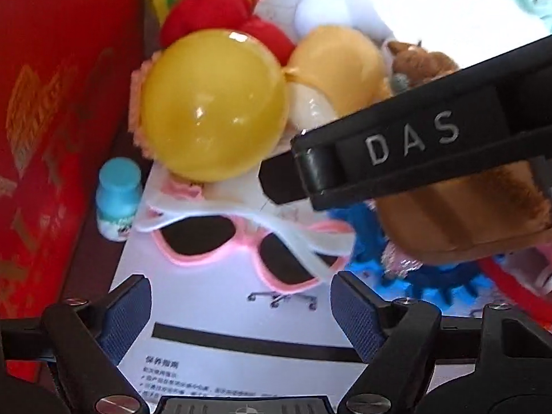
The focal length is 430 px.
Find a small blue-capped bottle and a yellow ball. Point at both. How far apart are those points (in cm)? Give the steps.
Small blue-capped bottle: at (119, 199), depth ≈ 25.5 cm
Yellow ball: at (218, 105), depth ≈ 24.0 cm
Difference across the image ≈ 8.3 cm
Depth difference = 25.5 - 24.0 = 1.5 cm
Straight-line distance = sqrt(difference across the image^2 + depth difference^2) = sqrt(8.3^2 + 1.5^2) = 8.4 cm
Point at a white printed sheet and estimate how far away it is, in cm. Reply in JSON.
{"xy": [226, 363], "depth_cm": 20.0}
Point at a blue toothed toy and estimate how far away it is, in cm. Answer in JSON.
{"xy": [443, 289], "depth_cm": 22.8}
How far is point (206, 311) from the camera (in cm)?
22.1
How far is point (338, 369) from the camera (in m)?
0.203
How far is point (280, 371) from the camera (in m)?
0.200
